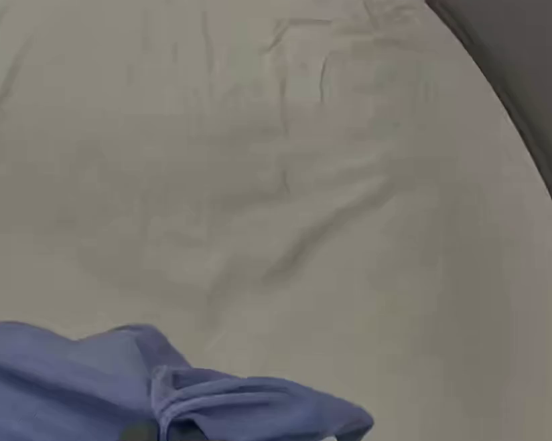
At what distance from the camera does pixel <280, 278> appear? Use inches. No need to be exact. Its depth is about 13 in.
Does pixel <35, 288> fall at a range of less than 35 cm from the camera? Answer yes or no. yes
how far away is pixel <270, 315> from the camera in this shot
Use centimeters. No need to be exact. Approximately 30 cm.
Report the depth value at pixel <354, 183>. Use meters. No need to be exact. The camera is 0.41 m from pixel <354, 183>.
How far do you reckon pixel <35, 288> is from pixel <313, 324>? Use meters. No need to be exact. Somewhere around 0.23 m.
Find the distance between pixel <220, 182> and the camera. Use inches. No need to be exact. Looks like 15 in.
